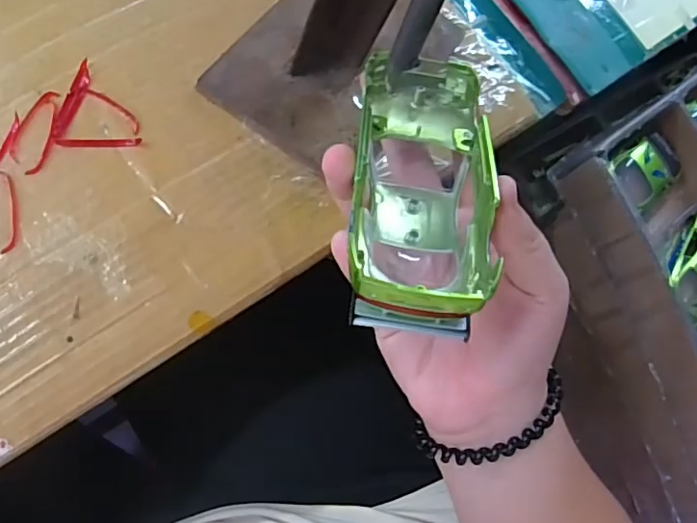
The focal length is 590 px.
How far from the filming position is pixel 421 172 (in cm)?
28.2

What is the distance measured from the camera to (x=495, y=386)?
9.82 inches

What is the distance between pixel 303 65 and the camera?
314 millimetres

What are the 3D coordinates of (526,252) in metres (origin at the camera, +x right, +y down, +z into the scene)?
(0.071, -0.005, 0.228)

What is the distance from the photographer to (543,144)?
0.518m

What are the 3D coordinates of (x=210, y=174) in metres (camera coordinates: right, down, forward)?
(-0.069, -0.045, 0.296)

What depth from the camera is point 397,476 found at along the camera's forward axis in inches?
17.08

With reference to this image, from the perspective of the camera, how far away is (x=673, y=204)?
46.5 cm

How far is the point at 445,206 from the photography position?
24.5 cm

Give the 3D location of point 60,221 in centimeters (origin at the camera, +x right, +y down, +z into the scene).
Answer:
(-14.0, -2.2, 26.6)

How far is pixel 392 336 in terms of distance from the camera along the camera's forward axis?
0.264 m

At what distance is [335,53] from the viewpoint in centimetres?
31.4

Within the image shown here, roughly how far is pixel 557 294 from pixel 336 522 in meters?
0.241
